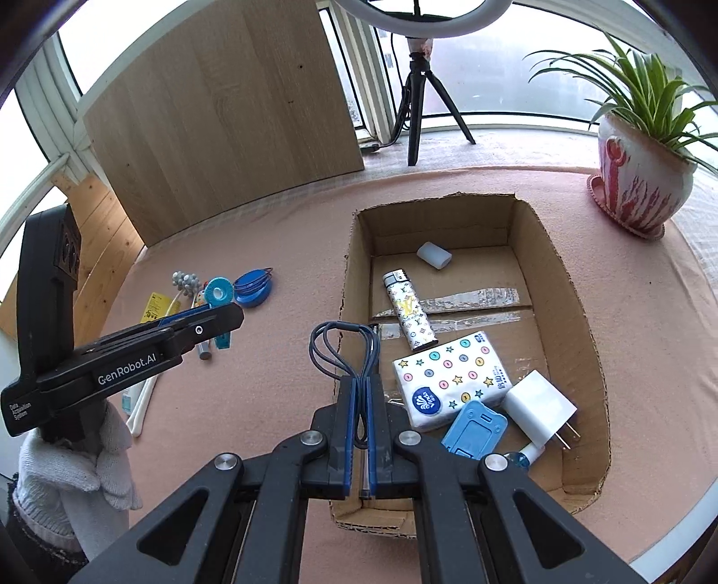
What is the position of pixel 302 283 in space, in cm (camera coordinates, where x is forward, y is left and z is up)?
(30.4, 6.4, 3.1)

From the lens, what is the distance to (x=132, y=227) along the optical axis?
0.506m

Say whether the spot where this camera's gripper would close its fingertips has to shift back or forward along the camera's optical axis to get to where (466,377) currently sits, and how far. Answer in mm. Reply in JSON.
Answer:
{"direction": "forward", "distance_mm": 43}

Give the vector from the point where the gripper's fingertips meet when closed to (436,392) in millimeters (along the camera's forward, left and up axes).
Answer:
(42, -49, -17)

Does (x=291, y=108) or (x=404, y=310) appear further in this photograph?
(x=291, y=108)

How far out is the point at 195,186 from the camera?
0.423 metres

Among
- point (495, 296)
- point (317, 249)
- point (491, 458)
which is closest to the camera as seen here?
point (491, 458)

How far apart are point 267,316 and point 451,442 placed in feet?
0.733

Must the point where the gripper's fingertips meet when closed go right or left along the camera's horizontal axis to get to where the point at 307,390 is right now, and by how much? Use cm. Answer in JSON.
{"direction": "left", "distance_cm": 4.7}

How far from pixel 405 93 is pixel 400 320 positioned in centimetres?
37.2

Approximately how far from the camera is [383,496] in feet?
0.200

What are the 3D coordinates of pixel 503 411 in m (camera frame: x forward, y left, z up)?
(0.172, -0.105, -0.073)

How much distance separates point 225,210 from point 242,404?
392mm

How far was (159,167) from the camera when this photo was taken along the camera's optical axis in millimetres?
381

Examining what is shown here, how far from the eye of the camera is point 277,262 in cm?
33.6

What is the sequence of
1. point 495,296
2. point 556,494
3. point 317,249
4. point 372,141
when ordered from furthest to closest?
point 372,141
point 317,249
point 495,296
point 556,494

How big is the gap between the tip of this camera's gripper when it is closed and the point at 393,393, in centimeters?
8.7

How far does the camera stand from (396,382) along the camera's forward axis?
0.211m

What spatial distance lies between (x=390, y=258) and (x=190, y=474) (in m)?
0.310

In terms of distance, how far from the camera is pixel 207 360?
0.280 metres

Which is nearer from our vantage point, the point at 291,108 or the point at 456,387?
the point at 456,387

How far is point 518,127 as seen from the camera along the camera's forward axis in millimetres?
415

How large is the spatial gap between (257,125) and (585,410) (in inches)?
20.90

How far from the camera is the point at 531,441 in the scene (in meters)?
0.155

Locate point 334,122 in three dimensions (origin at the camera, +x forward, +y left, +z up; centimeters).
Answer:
(35.7, 3.8, 29.2)

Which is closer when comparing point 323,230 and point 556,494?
point 556,494

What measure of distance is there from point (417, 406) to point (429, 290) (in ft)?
0.383
